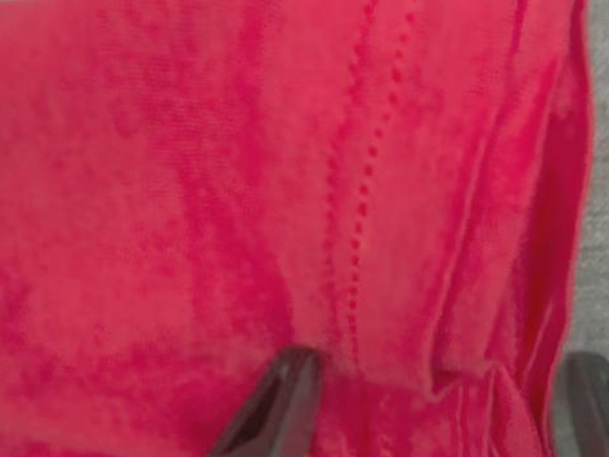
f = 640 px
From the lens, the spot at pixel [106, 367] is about 4 in away.
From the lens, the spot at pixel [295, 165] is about 4 in away.
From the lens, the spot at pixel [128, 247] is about 4 in away.
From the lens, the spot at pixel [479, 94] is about 3 in away.
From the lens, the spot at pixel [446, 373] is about 4 in away.
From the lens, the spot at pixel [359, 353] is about 4 in away.
